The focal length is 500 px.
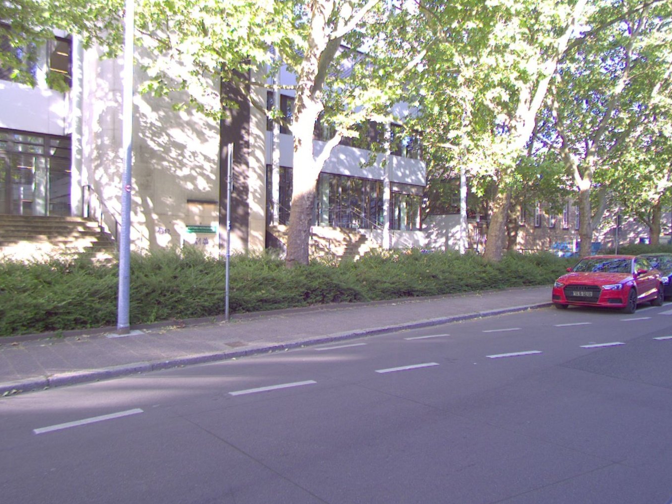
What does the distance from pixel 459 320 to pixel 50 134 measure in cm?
1678

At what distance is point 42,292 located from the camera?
298 inches

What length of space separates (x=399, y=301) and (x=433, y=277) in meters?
1.97

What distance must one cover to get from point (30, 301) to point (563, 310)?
1179 centimetres

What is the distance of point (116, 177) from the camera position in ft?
52.2

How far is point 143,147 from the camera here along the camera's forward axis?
53.0ft

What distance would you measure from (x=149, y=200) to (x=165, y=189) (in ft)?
2.30

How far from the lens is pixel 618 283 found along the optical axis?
12.6m

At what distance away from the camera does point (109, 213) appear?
15.9 metres

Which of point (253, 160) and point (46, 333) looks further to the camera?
point (253, 160)

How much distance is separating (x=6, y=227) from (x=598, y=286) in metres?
15.9

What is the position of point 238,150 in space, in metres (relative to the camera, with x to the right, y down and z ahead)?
(-3.76, -3.74, 18.79)

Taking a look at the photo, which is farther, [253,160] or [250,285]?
[253,160]

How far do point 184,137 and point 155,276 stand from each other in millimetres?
9200

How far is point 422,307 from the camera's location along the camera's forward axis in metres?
12.0

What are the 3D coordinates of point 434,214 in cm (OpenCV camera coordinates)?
(882, -328, 4562)

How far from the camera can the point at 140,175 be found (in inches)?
634

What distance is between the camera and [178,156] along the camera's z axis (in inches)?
670

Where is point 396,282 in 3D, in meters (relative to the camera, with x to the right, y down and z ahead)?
(1.54, 0.76, 12.94)

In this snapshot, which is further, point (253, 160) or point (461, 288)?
point (253, 160)

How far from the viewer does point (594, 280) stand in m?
12.8

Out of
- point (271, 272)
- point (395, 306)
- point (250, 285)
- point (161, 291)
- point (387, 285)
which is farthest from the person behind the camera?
point (387, 285)

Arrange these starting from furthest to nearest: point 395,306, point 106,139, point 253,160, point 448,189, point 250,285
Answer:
point 448,189 → point 253,160 → point 106,139 → point 395,306 → point 250,285
